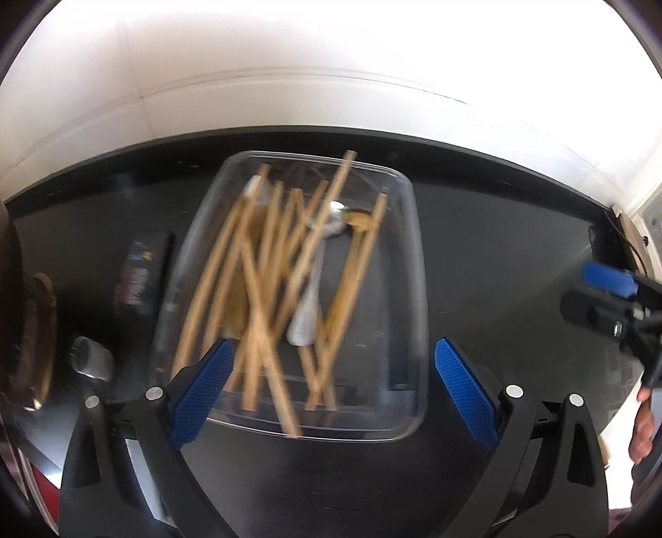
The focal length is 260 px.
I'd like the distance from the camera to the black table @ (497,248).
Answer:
That's 305 mm.
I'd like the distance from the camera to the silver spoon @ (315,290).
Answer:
That's 241 mm.
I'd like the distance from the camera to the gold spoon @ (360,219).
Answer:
That's 279 mm.
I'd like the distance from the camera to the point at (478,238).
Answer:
That's 308 mm.
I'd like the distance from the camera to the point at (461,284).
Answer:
That's 268 mm.
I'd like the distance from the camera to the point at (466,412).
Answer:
That's 81 mm.
